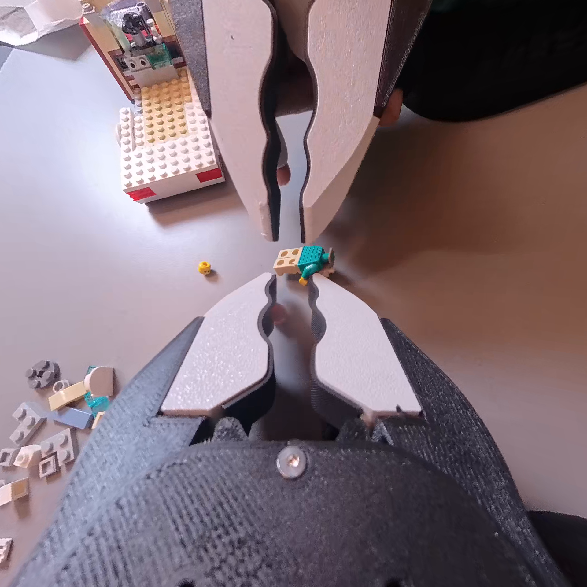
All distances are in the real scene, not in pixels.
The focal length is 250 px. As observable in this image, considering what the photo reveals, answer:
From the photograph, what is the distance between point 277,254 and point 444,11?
237 mm

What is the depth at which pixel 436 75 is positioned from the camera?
181 millimetres

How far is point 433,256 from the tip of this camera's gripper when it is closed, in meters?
0.090

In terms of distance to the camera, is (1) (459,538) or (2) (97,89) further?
(2) (97,89)

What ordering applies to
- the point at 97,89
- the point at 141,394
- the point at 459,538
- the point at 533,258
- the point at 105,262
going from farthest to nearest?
the point at 97,89 > the point at 105,262 > the point at 533,258 > the point at 141,394 > the point at 459,538

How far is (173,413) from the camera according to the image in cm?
6.3

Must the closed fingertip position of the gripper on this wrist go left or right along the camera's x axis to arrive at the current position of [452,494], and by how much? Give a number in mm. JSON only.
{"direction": "right", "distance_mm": 30}

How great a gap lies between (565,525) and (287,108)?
0.227 meters

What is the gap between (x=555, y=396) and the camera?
0.124m

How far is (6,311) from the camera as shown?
0.537 feet

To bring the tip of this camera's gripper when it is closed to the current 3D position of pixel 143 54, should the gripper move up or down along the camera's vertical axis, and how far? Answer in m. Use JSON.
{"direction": "up", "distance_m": 0.169}

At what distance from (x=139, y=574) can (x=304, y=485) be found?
0.028 m

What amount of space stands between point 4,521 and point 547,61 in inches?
17.09

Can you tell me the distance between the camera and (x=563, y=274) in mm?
144

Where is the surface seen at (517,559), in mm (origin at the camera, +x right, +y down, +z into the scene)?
(36, 42, 39)

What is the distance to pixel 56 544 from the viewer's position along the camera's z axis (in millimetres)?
42

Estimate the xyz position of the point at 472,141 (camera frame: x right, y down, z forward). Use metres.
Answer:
(0.131, -0.112, 0.181)

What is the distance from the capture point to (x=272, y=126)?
0.340ft

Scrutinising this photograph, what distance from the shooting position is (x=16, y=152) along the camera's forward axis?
21.5 cm

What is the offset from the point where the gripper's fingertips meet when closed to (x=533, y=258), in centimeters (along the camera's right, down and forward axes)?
(14.5, -1.2, 0.4)

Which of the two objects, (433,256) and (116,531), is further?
(433,256)

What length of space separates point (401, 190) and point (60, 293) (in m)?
0.243

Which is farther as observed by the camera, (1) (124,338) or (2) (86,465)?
(1) (124,338)

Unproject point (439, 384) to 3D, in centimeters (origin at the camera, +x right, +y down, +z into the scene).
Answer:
(4.2, 2.6, 7.0)

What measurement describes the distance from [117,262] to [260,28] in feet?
0.510

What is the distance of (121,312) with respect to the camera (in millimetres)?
158

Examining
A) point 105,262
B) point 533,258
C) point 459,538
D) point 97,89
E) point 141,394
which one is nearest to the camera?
point 459,538
